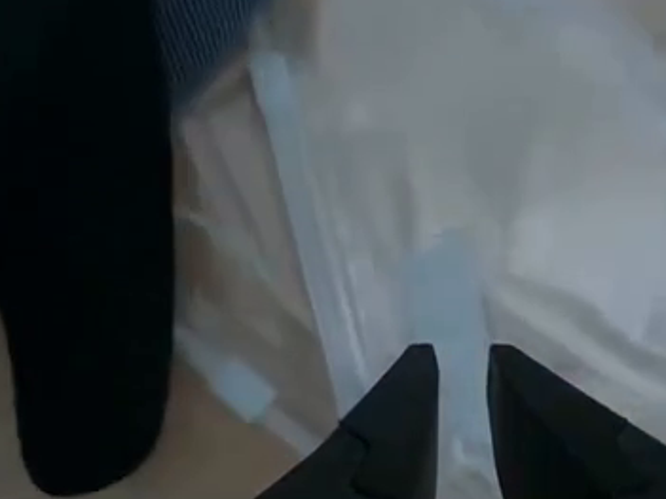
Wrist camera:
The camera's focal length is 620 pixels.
The range from the camera to the spot at pixel column 124, row 38 is 13.7 cm.
Between the spot at pixel column 414, row 471 and the spot at pixel column 42, row 412, the one more in the foreground is the spot at pixel column 414, row 471.
The distance from the camera to the spot at pixel column 513, row 44 comes out to 16.7 cm.
Out of the spot at pixel column 528, row 433 and the spot at pixel column 279, row 255, closest to the camera is the spot at pixel column 528, row 433.
The spot at pixel column 310, row 388 has a depth from the camera of 15.2 cm.
Going straight from the spot at pixel column 42, row 412 to the spot at pixel column 528, row 433 covers 11.1 cm.
